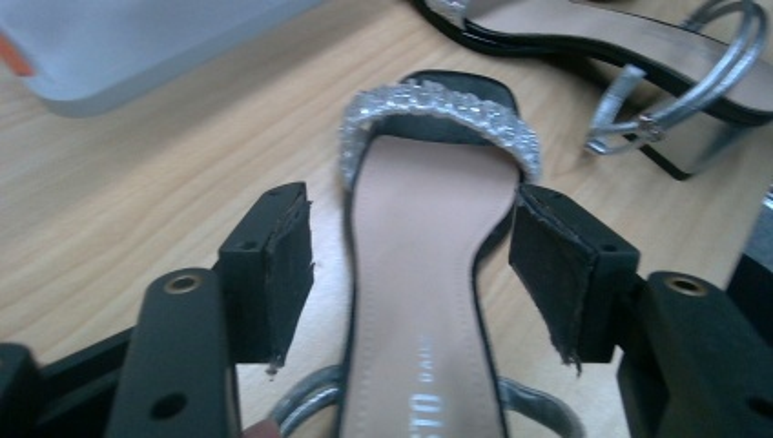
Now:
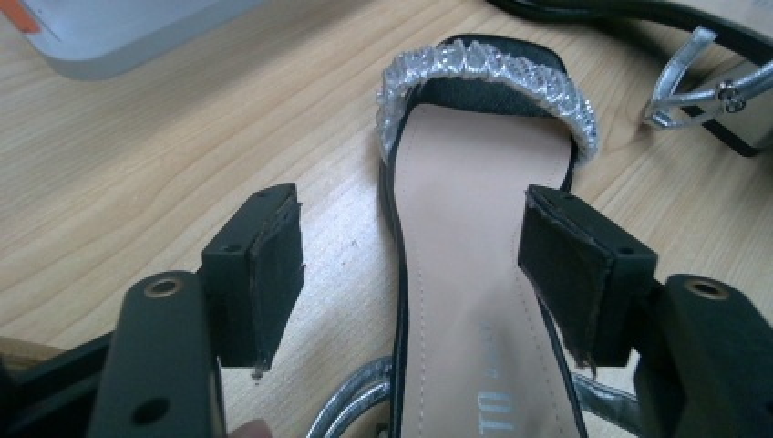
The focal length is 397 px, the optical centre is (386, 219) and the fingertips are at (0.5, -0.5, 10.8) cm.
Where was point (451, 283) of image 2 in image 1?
[397, 299]
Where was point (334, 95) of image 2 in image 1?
[304, 128]
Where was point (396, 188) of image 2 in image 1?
[356, 214]
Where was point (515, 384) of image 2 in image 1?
[447, 387]
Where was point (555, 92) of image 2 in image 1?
[497, 125]
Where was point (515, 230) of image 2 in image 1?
[464, 248]
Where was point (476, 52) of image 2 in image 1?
[427, 90]
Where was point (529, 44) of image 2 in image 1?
[485, 79]
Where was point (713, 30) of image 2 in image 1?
[641, 67]
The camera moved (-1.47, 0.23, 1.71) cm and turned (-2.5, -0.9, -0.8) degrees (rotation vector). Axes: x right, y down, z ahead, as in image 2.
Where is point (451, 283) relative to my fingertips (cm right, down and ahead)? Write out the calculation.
Same point in image 1: (397, 299)
Lens distortion: small
With the camera's turn undone = (397, 299) rotated by (2.5, 0.9, 0.8) degrees = (402, 281)
Shift in x = 402 - 451 = -49 px
Pixels from centre = 402 - 386 = 16 px
Depth = (focal length * move right - pixels from centre * move ahead) / shift = (397 * (-1.47) - 16 * 1.71) / (-49) = (-583.59 - 27.36) / (-49) = -610.95 / (-49) = 12.5 cm
Right of the camera = (x - centre x) * depth / focal length = (451 - 386) * 12.5 / 397 = 2.0 cm
Down from the camera = (y - centre y) * depth / focal length = (283 - 219) * 12.5 / 397 = 2.0 cm
From the fingertips = (right, down, depth) - fingertips = (2.0, 2.0, 12.5) - (0.5, -0.5, 10.8) = (1.5, 2.5, 1.7) cm
Is that point where the fingertips would close? no
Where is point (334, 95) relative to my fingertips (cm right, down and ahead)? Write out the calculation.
Same point in image 1: (304, 128)
Lens distortion: small
With the camera's turn undone = (304, 128) rotated by (2.5, 0.9, 0.8) degrees = (311, 109)
Shift in x = 311 - 334 = -23 px
Pixels from centre = 311 - 386 = -75 px
Depth = (focal length * move right - pixels from centre * move ahead) / shift = (397 * (-1.47) - (-75) * 1.71) / (-23) = (-583.59 - (-128.25)) / (-23) = -455.34 / (-23) = 19.8 cm
Right of the camera = (x - centre x) * depth / focal length = (334 - 386) * 19.8 / 397 = -2.6 cm
Down from the camera = (y - centre y) * depth / focal length = (95 - 219) * 19.8 / 397 = -6.2 cm
From the fingertips = (right, down, depth) - fingertips = (-2.6, -6.2, 19.8) - (0.5, -0.5, 10.8) = (-3.1, -5.7, 9.0) cm
Is that point where the fingertips would close? no
